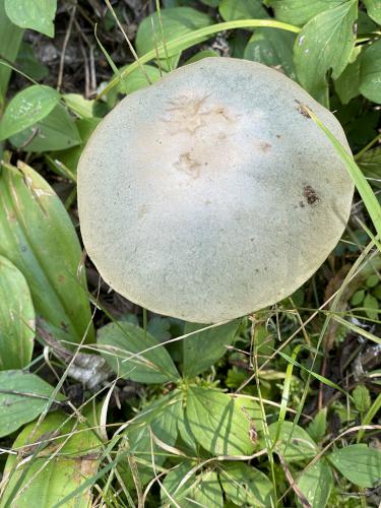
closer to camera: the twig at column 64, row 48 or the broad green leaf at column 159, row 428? the broad green leaf
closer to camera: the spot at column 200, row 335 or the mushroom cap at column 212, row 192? the mushroom cap at column 212, row 192
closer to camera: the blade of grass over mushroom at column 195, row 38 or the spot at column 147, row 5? the blade of grass over mushroom at column 195, row 38
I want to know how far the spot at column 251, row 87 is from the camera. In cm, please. roughly 37.8 cm
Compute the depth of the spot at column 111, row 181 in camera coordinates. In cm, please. roughly 37.3 cm
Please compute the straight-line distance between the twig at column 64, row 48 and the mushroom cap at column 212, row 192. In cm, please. roughly 22.6 cm
